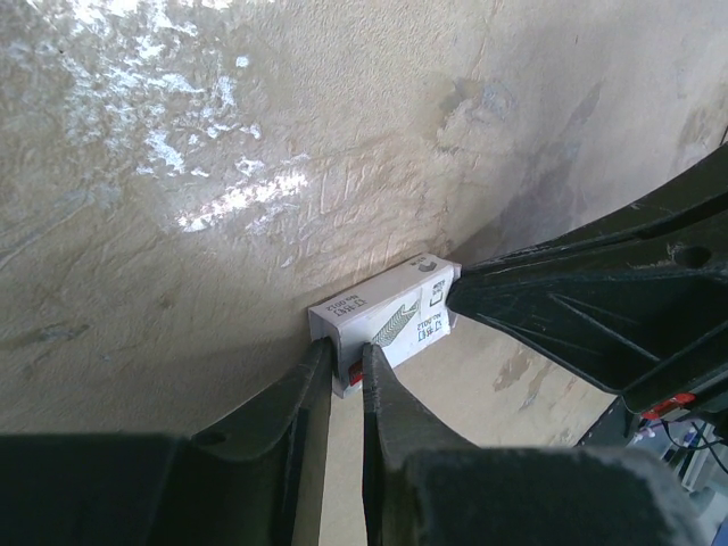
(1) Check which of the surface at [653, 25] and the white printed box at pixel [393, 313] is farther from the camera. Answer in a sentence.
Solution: Ranking the surface at [653, 25] and the white printed box at pixel [393, 313] by depth, the farther comes out as the surface at [653, 25].
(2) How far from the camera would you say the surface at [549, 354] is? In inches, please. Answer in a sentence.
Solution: Looking through the camera, the surface at [549, 354] is about 7.0 inches away.
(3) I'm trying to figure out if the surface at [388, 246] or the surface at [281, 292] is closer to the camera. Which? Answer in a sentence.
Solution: Measured from the camera, the closer of the surface at [388, 246] and the surface at [281, 292] is the surface at [281, 292].
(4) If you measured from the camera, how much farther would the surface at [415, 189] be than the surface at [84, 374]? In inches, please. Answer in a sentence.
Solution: Compared with the surface at [84, 374], the surface at [415, 189] is farther from the lens by 2.1 inches.
